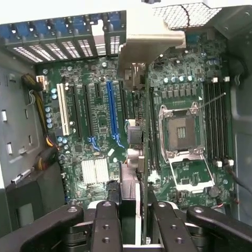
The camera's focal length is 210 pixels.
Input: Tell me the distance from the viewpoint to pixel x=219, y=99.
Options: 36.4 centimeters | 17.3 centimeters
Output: 36.4 centimeters
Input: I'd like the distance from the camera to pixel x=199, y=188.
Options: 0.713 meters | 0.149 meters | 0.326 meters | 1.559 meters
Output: 0.326 meters
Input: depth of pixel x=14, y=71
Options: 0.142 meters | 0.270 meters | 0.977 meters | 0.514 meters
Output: 0.270 meters
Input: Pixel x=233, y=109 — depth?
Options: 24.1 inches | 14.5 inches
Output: 14.5 inches
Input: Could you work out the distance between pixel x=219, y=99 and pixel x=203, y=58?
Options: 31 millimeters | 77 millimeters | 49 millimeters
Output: 77 millimeters
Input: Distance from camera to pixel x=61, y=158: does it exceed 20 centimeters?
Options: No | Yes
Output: Yes
